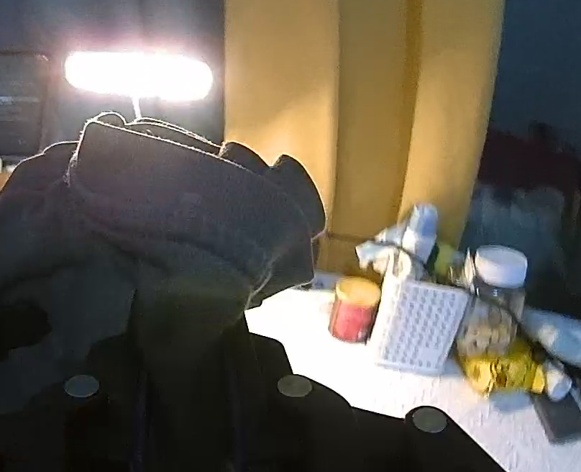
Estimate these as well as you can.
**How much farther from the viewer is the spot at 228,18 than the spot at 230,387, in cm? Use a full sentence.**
Behind the spot at 230,387, at a greater camera distance, sits the spot at 228,18, by 40.4 cm.

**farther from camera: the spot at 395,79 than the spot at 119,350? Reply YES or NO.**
YES

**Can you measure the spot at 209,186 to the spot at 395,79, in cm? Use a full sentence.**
Measured point to point, the spot at 209,186 and the spot at 395,79 are 47.1 cm apart.

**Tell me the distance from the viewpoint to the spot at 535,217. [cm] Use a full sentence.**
From the lens, the spot at 535,217 is about 73.4 cm away.

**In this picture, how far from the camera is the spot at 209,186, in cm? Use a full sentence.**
The spot at 209,186 lies at roughly 10.1 cm from the camera.

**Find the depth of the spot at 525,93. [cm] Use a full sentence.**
Relative to the camera, the spot at 525,93 sits at a depth of 62.1 cm.

